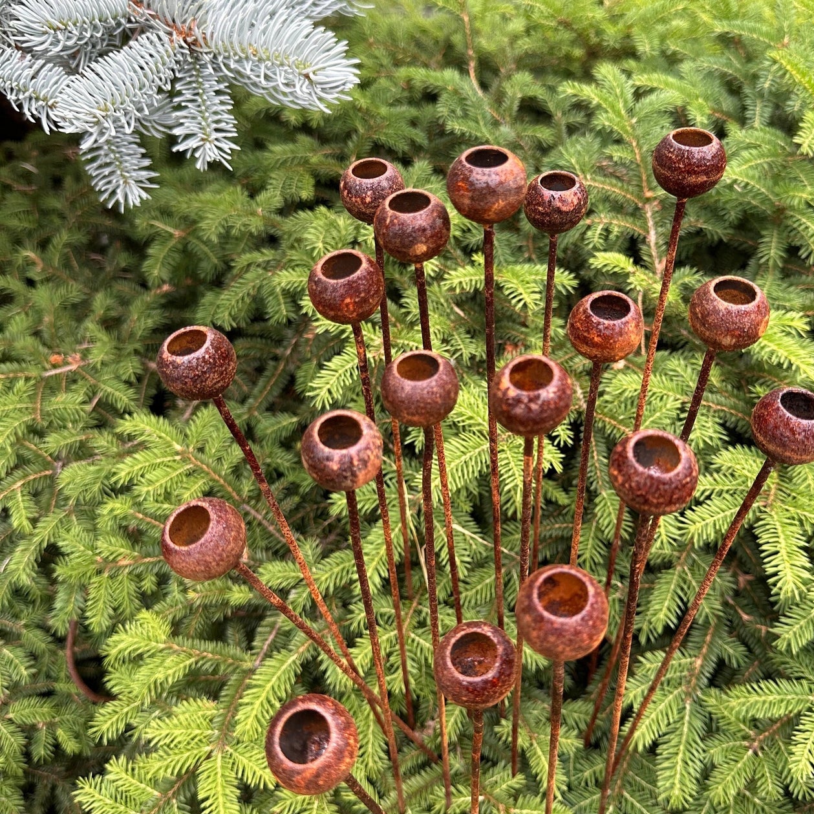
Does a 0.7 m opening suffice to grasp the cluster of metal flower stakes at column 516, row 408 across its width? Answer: Yep.
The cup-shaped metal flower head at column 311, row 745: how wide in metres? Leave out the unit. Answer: 0.041
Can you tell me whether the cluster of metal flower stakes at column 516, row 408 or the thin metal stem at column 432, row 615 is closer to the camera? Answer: cluster of metal flower stakes
